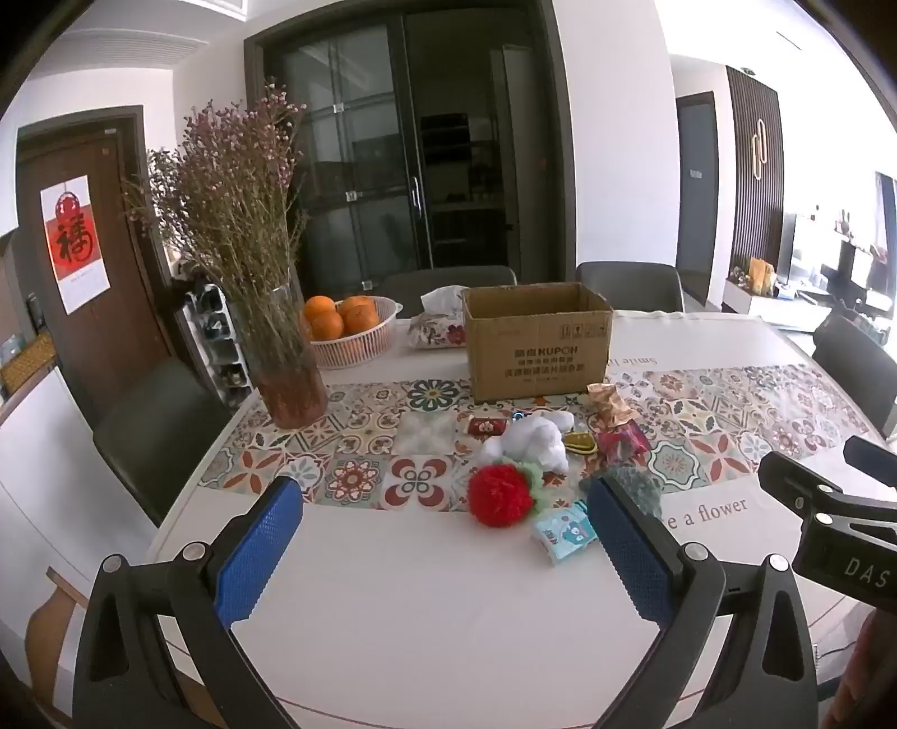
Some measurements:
<question>If the image were flipped top to bottom before planning, on which side, right or left, would the red snack packet at (624, 441) appear?</question>
<answer>right</answer>
<question>When grasped by the same hand, would the cardboard box at (540, 337) stick out less far from the fingers than the red snack packet at (624, 441)?</question>
<answer>no</answer>
<question>Held at the same distance in front of a wrist camera, which would block less of the view, the cardboard box at (540, 337) or the red pompom?</question>
<answer>the red pompom</answer>
